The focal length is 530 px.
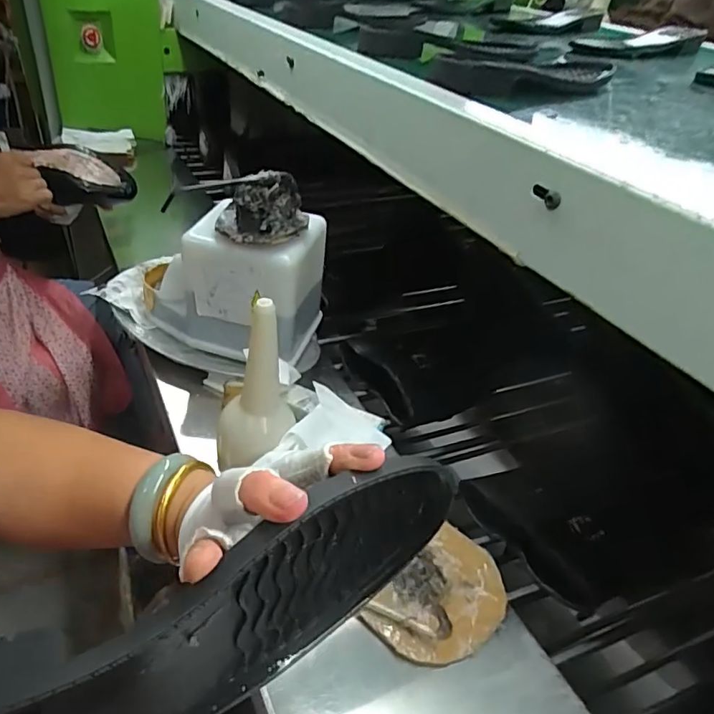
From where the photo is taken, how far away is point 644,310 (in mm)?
390

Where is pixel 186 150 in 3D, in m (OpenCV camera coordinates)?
(-0.503, -0.580, 1.484)

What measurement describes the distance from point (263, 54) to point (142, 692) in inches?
36.35

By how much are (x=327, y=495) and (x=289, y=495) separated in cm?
1.9

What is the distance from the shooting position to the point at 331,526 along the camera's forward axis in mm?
218

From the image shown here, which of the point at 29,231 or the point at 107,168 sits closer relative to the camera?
the point at 107,168

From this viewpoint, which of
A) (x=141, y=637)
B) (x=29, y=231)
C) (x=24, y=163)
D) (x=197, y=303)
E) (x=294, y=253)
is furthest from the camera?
(x=29, y=231)

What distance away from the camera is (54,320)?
94.4cm

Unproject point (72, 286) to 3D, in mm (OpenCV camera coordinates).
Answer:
(-590, -142, 1004)

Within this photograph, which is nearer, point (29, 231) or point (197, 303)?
point (197, 303)

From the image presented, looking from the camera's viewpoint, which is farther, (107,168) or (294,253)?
(107,168)

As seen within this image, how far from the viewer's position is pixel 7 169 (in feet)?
2.355

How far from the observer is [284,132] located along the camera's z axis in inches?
53.72

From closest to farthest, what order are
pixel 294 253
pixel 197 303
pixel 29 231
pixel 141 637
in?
pixel 141 637, pixel 294 253, pixel 197 303, pixel 29 231

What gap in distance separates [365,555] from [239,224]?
0.463 metres

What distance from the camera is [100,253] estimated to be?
1.131 metres

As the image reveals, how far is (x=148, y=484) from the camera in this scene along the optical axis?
0.308m

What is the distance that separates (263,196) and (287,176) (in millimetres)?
41

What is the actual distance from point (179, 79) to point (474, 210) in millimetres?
1108

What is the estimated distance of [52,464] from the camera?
0.316 metres

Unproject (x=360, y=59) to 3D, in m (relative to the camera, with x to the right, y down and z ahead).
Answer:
(-0.006, -0.337, 0.642)

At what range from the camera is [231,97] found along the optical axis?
1280 mm

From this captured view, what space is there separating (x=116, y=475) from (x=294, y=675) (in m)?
0.787
